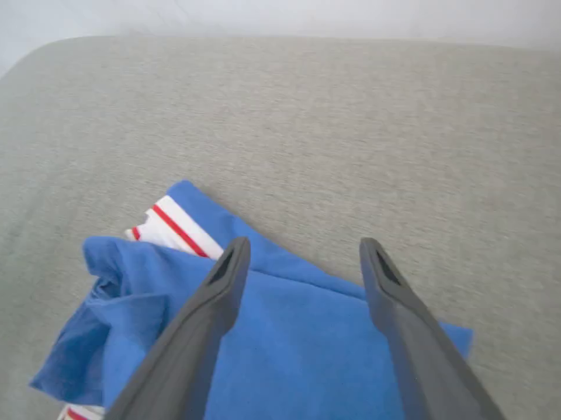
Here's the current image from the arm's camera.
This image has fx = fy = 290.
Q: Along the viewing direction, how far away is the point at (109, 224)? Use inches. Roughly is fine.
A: ~10 inches
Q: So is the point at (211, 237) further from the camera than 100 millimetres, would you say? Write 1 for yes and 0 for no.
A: 1
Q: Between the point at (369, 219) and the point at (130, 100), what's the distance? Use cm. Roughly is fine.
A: ~29 centimetres
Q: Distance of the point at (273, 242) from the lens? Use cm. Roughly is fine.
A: ~19 centimetres
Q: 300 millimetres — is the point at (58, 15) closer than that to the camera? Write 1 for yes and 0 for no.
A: 0
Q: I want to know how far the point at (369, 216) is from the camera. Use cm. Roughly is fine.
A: ~19 centimetres
